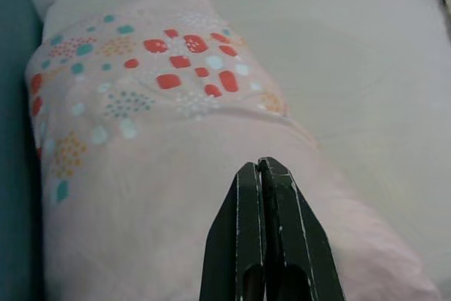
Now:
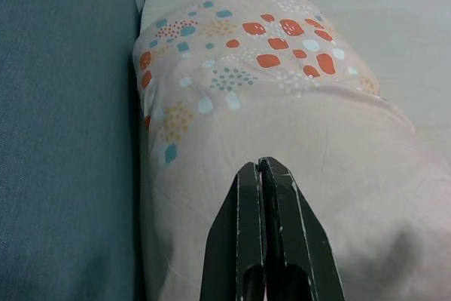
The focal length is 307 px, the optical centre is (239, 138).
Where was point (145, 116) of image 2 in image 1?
[37, 148]
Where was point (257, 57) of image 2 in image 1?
[157, 78]
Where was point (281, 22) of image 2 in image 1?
[185, 38]
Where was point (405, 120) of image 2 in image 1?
[307, 134]
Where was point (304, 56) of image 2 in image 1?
[206, 74]
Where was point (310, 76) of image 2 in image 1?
[211, 96]
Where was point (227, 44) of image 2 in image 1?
[126, 65]
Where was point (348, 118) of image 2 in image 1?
[248, 139]
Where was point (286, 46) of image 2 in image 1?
[188, 64]
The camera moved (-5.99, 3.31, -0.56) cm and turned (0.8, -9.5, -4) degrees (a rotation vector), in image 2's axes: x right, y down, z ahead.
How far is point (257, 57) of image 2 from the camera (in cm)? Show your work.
Same point in image 1: (157, 78)
Lens distortion: small
With the camera's turn undone = (157, 78) rotated by (-0.8, 9.5, 4) degrees = (214, 80)
Disparity in x = 214 - 257 = -43 px
Pixels from centre = 214 - 239 = -25 px
Depth = (focal length * move right - pixels from centre * move ahead) / disparity = (307 * (-5.99) - (-25) * (-0.56)) / (-43) = (-1838.93 - 14) / (-43) = -1852.93 / (-43) = 43.1 cm
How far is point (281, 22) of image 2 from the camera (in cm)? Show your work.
Same point in image 1: (185, 38)
Lens distortion: small
With the camera's turn undone = (185, 38) rotated by (-0.8, 9.5, 4) degrees = (243, 42)
Disparity in x = 243 - 281 = -38 px
Pixels from centre = 243 - 239 = 4 px
Depth = (focal length * move right - pixels from centre * move ahead) / disparity = (307 * (-5.99) - 4 * (-0.56)) / (-38) = (-1838.93 - (-2.24)) / (-38) = -1836.69 / (-38) = 48.3 cm
